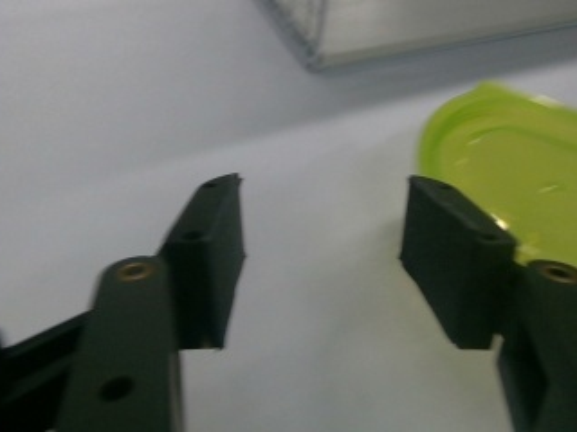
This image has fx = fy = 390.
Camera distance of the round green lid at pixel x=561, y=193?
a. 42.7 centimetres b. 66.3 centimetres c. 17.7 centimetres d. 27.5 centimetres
c
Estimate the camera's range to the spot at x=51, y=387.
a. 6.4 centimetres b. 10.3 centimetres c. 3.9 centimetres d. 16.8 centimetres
a
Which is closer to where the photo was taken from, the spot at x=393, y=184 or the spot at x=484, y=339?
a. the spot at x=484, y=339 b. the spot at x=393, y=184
a
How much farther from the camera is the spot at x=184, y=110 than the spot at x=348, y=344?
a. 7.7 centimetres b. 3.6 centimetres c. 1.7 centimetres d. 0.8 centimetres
a
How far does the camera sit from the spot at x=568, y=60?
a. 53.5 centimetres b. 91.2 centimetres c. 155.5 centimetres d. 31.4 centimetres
d
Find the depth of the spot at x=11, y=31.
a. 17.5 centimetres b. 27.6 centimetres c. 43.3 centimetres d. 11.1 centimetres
b
